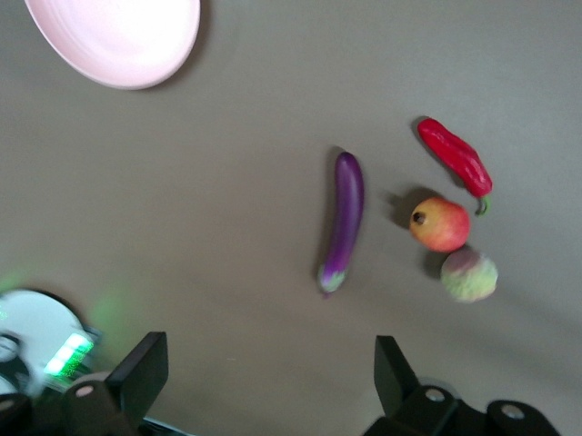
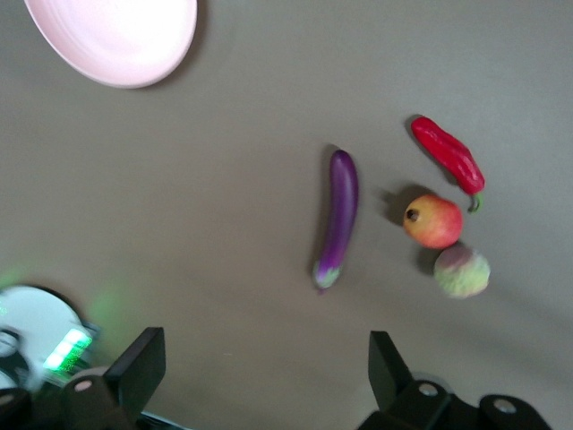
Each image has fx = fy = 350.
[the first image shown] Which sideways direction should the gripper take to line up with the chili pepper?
right
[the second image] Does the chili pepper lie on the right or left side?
right
